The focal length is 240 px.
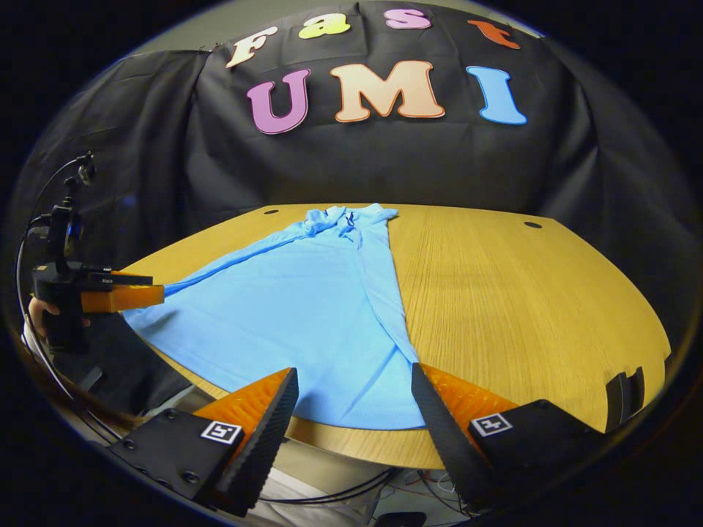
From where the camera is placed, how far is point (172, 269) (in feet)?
1.216

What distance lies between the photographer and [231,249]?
0.444 meters

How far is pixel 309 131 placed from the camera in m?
0.696

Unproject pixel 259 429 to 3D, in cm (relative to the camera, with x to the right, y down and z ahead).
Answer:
(-3.8, 7.7, 6.7)

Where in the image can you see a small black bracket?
(622,388)

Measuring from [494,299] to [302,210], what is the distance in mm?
659

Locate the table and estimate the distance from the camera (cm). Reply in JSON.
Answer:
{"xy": [527, 307], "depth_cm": 21.8}

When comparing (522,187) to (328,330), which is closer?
(328,330)

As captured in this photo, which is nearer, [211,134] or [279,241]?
[279,241]

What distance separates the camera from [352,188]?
0.781m

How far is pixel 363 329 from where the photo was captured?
218 millimetres

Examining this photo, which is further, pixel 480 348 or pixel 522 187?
pixel 522 187

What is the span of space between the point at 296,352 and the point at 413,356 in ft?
0.335

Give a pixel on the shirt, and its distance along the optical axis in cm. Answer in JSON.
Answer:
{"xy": [300, 307], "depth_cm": 25.7}

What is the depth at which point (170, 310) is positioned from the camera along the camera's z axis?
0.246m

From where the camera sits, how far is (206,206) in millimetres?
940

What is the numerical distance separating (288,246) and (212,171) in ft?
2.599

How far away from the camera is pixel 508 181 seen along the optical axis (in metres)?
0.599

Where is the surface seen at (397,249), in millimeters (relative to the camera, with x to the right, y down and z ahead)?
(78, -26, 393)

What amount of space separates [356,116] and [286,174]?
1.176 ft
